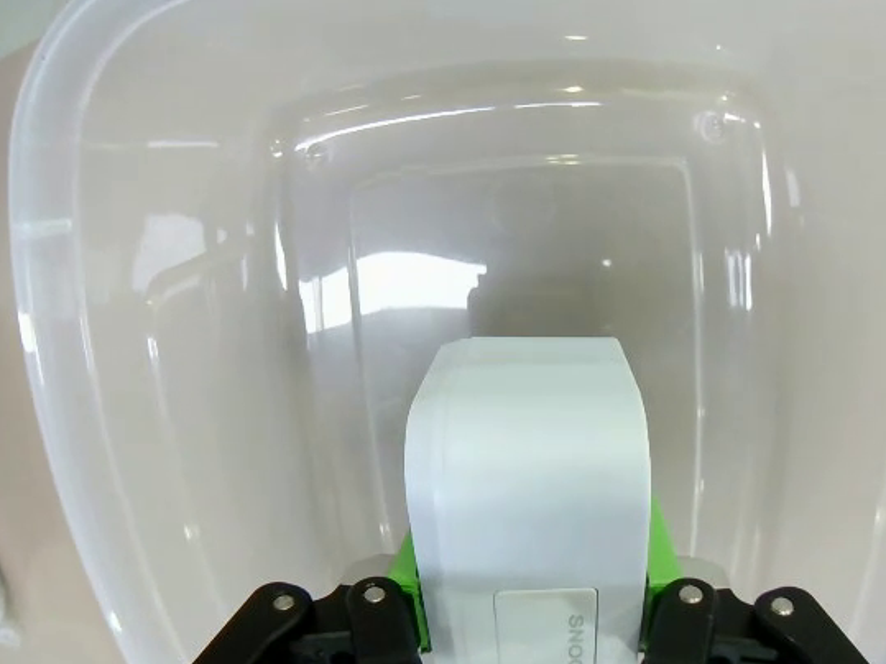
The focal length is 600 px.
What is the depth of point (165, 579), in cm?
12.8
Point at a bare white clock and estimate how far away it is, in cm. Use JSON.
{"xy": [526, 513], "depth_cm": 10.2}
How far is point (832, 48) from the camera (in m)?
0.124
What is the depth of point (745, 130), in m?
0.176
